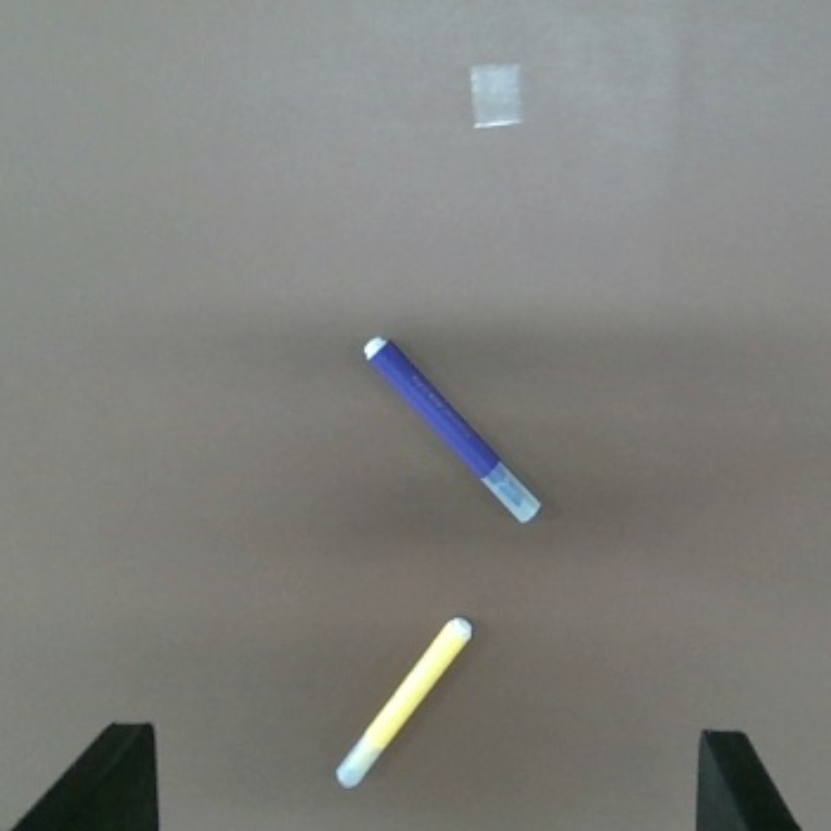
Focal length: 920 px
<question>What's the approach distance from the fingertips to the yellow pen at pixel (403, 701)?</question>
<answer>37.4 cm</answer>
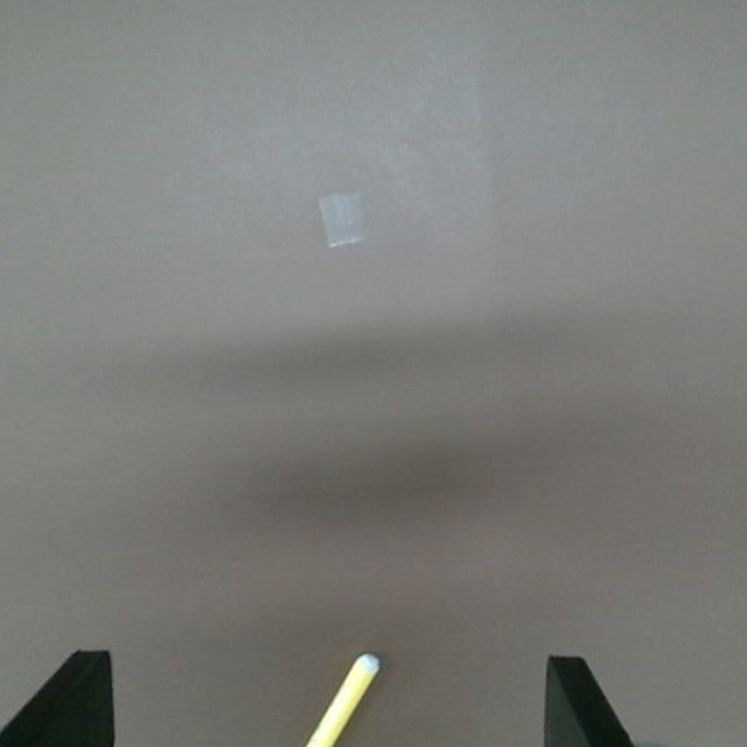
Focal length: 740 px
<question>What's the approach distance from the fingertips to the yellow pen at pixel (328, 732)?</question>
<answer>33.5 cm</answer>
